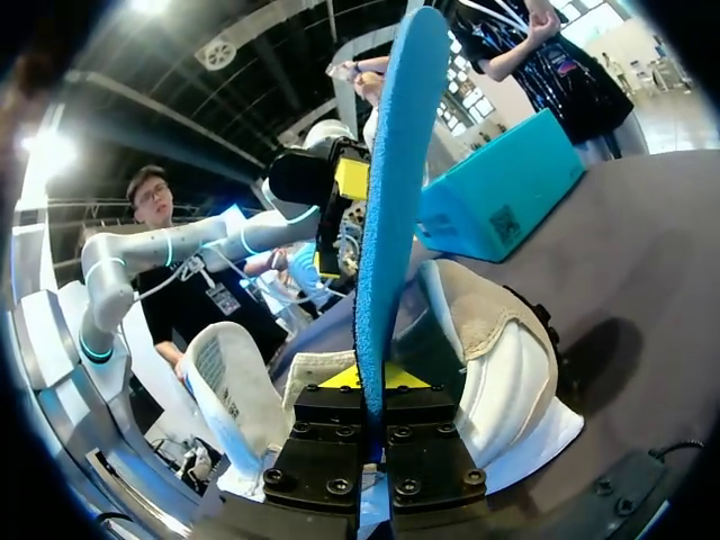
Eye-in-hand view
[INFO] nearer item, the spot at pixel (177, 273) vs the shoe at (501, 360): The shoe at (501, 360)
[INFO] the spot at pixel (503, 190) or the spot at pixel (271, 359) farther away: The spot at pixel (271, 359)
[INFO] the spot at pixel (217, 109) distance from viewpoint: 3077 millimeters
[INFO] camera proximity the spot at pixel (255, 327) vs the spot at pixel (327, 217): The spot at pixel (327, 217)
[INFO] the spot at pixel (537, 261) camera depth: 235 millimeters
[INFO] distance from the shoe at (501, 360) to the spot at pixel (177, 273): 961 millimeters
